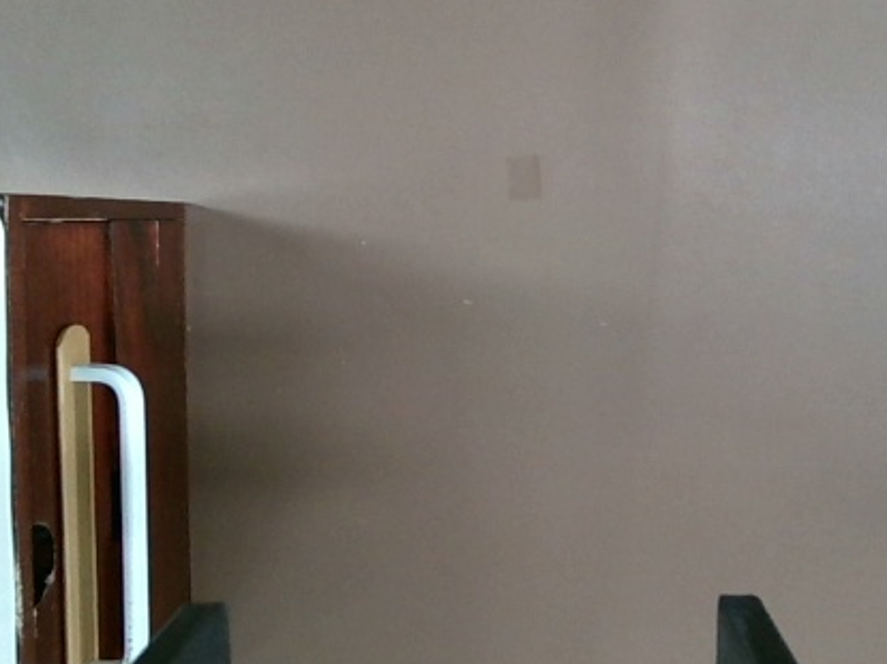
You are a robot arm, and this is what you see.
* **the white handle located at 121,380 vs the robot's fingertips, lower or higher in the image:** Higher
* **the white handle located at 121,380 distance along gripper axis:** 0.252 metres
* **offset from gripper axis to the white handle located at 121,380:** Left 0.192 metres and down 0.026 metres
